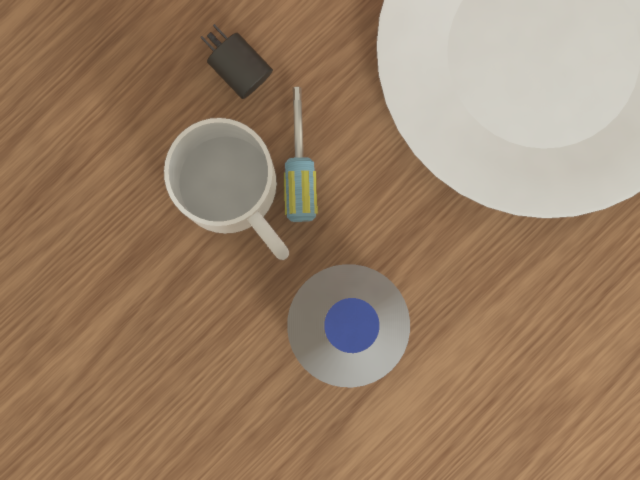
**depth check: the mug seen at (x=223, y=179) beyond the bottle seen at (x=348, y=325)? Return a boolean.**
true

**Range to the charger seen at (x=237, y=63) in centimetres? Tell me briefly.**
110.6 cm, roughly.

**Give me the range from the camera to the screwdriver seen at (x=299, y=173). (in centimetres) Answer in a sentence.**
That's 110.6 cm.

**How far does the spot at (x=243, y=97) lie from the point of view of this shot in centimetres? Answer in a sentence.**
It's about 111.6 cm away.

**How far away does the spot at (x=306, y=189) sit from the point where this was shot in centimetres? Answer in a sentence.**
It's roughly 110.5 cm from the lens.

